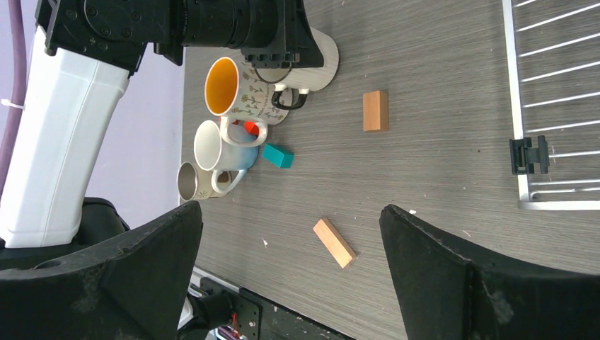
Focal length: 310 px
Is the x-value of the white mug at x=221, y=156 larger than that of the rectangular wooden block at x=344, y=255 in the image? no
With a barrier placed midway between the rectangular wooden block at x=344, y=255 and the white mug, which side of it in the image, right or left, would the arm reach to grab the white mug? left
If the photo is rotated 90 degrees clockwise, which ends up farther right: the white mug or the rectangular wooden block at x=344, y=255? the white mug
